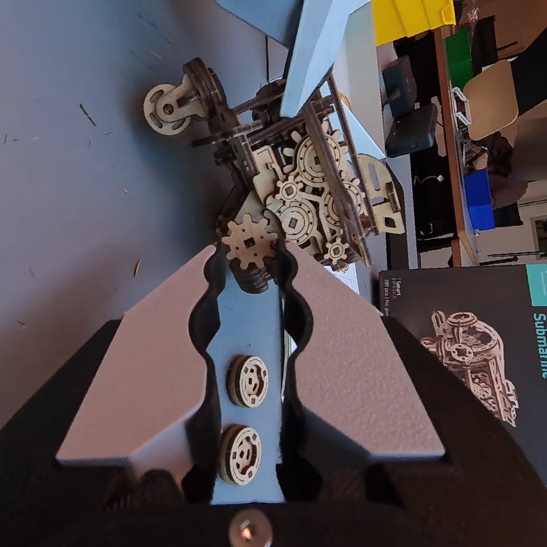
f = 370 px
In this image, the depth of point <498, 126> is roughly 73.6 in.
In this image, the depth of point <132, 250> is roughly 5.8 in.
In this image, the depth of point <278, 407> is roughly 8.7 in.
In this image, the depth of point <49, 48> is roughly 5.0 in.
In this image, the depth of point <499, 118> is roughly 73.5 in.
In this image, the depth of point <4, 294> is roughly 4.2 in.
